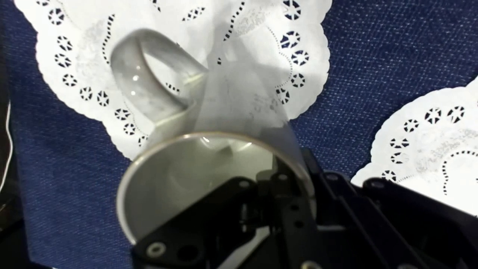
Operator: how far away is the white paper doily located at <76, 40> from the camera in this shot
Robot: ~21.8 cm
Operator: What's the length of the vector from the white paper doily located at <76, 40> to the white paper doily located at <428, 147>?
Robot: ~29.5 cm
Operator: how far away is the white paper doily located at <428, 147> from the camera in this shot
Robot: ~22.1 cm
